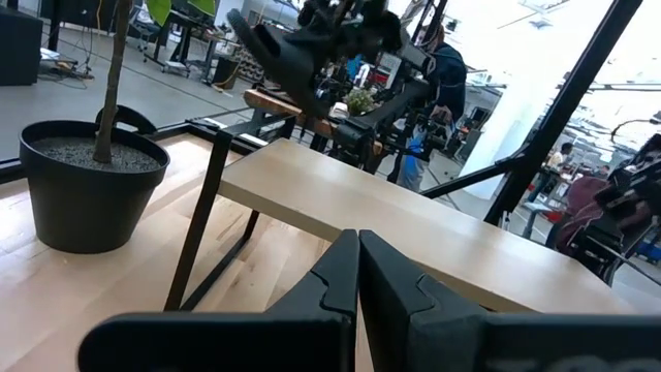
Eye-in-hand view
Point (x=265, y=274) — depth? [cm] Answer in JSON. -> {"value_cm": 41.1}
How much further from the lens than point (x=107, y=314) is point (x=189, y=148)? [cm] Answer in JSON. -> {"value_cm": 40.3}
From where this photo was taken, how far away is point (x=539, y=144)? [cm] Answer in JSON. -> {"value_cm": 71.3}
Need depth of point (x=124, y=96) from the camera. [cm] Answer in JSON. -> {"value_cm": 365.3}
